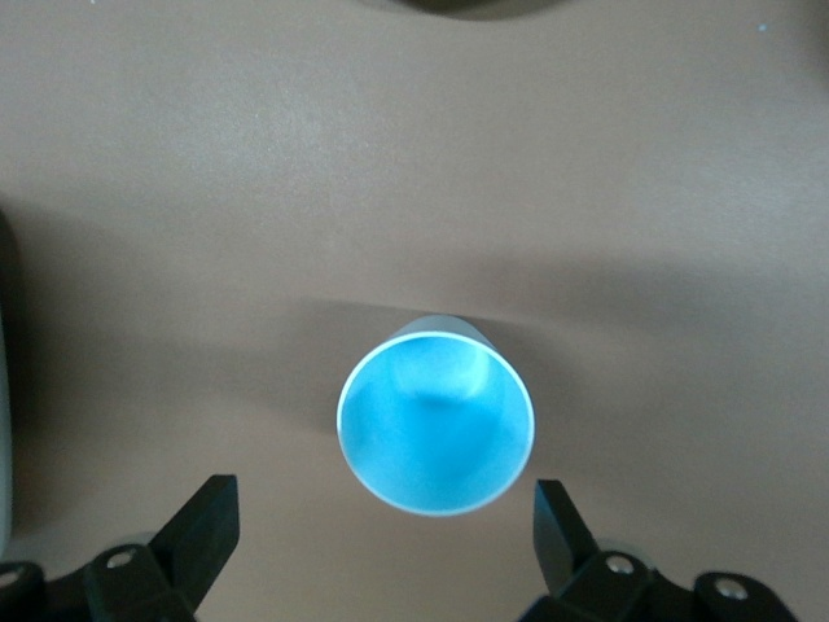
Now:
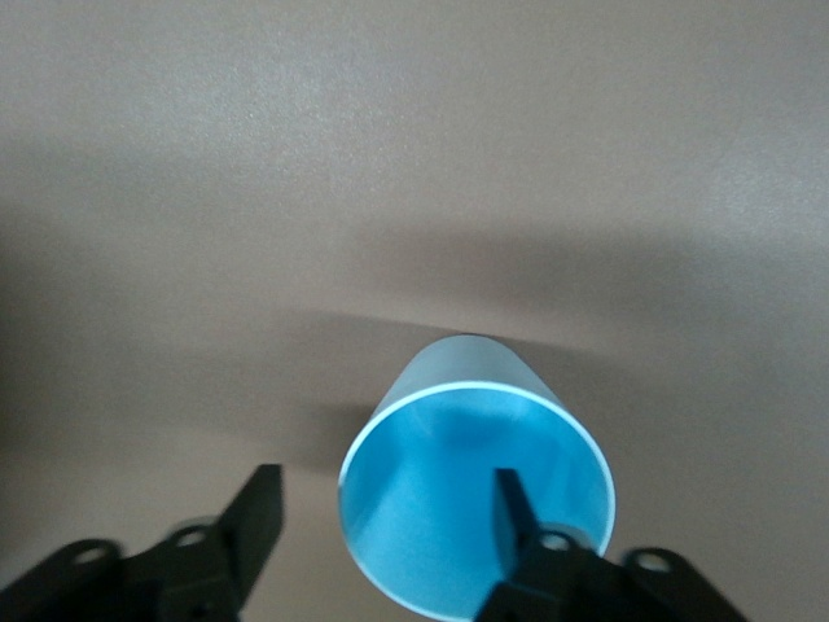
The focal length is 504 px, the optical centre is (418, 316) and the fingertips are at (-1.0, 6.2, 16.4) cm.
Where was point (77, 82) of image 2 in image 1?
[136, 127]
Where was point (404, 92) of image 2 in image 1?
[385, 130]
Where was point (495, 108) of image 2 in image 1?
[454, 140]
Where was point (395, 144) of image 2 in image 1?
[379, 169]
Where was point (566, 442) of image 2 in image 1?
[510, 391]
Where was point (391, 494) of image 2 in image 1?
[379, 427]
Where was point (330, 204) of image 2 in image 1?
[330, 215]
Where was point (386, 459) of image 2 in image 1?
[374, 400]
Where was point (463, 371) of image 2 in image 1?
[433, 328]
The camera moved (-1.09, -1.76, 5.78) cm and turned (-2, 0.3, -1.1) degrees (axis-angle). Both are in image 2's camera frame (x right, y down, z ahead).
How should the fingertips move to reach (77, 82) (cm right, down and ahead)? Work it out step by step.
Match in image 1: (136, 127)
Lens distortion: small
Without the rotation = (136, 127) rotated by (2, -0.3, 1.1) degrees = (132, 101)
Parallax in x = 132 - 77 = 55 px
Pixels from centre = 132 - 418 = -286 px
Depth = (focal length * move right - pixels from centre * move ahead) / parallax = (504 * (-1.09) - (-286) * 5.78) / 55 = (-549.36 - (-1653.08)) / 55 = 1103.72 / 55 = 20.1 cm
Right of the camera: about -13.8 cm
Down from the camera: about -9.4 cm
Offset = (right, down, depth) - fingertips = (-13.8, -9.4, 20.1) - (-1.0, 6.2, 16.4) = (-12.8, -15.6, 3.7) cm
Would closing now pinch that exact spot? no
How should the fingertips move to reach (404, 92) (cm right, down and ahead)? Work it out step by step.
Match in image 1: (385, 130)
Lens distortion: small
Without the rotation = (385, 130) rotated by (2, -0.3, 1.1) degrees = (386, 109)
Parallax in x = 386 - 404 = -18 px
Pixels from centre = 386 - 418 = -32 px
Depth = (focal length * move right - pixels from centre * move ahead) / parallax = (504 * (-1.09) - (-32) * 5.78) / (-18) = (-549.36 - (-184.96)) / (-18) = -364.4 / (-18) = 20.2 cm
Right of the camera = (x - centre x) * depth / focal length = (404 - 418) * 20.2 / 504 = -0.6 cm
Down from the camera = (y - centre y) * depth / focal length = (92 - 316) * 20.2 / 504 = -9.0 cm
Offset = (right, down, depth) - fingertips = (-0.6, -9.0, 20.2) - (-1.0, 6.2, 16.4) = (0.4, -15.2, 3.8) cm
Would closing now pinch that exact spot? no
